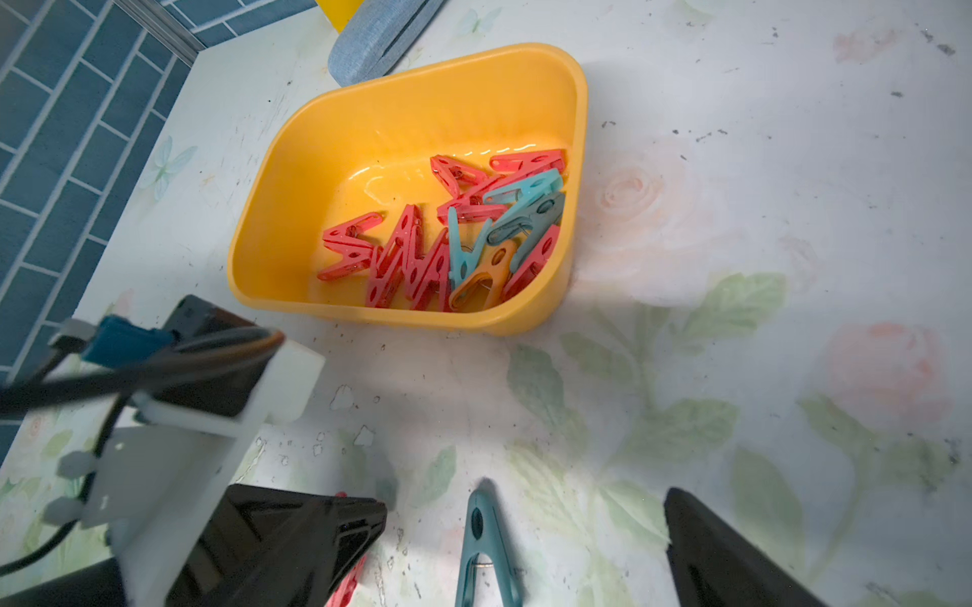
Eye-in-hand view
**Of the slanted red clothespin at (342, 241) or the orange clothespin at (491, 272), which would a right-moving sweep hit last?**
the orange clothespin

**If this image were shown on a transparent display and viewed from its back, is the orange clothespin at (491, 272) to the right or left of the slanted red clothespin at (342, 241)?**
left

